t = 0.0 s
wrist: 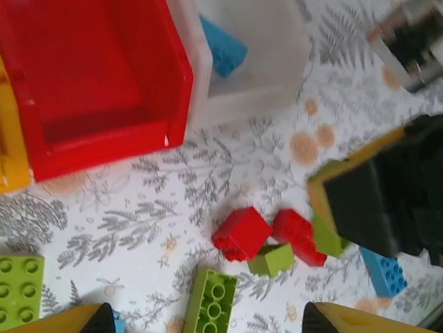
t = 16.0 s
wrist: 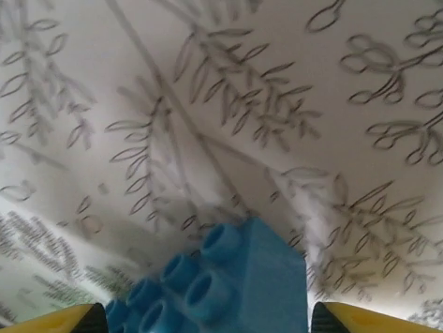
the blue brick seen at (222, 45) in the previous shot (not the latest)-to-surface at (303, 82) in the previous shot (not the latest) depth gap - 9.3 centimetres
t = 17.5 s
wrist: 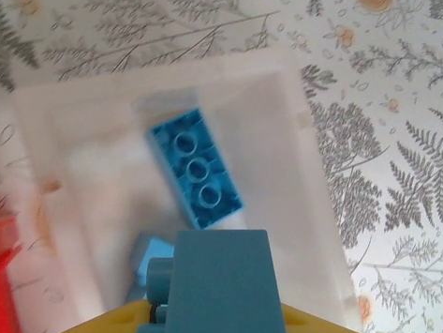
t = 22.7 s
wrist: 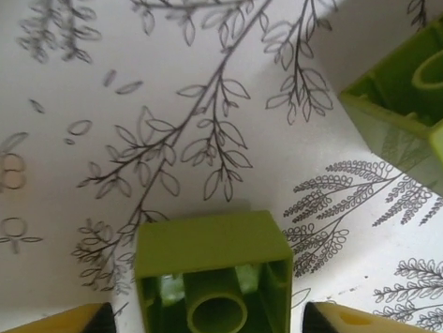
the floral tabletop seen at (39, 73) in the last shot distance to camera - 7.4 centimetres
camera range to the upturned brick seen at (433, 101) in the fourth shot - 6.8 centimetres
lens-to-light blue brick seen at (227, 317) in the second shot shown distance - 6.9 centimetres
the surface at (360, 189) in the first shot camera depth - 20.5 centimetres
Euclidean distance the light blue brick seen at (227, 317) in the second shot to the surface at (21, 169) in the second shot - 6.7 centimetres
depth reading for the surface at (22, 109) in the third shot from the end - 8.5 centimetres
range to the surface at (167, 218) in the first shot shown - 31.9 centimetres
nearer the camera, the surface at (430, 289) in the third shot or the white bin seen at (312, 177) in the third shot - the white bin seen at (312, 177) in the third shot
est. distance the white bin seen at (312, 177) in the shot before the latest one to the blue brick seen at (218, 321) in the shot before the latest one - 12.0 centimetres
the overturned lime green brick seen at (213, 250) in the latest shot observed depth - 7.5 centimetres
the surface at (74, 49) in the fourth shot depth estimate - 7.3 centimetres
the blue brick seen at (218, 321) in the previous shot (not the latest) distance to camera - 5.9 centimetres
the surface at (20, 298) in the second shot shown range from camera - 12.6 centimetres
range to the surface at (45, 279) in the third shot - 19.2 centimetres
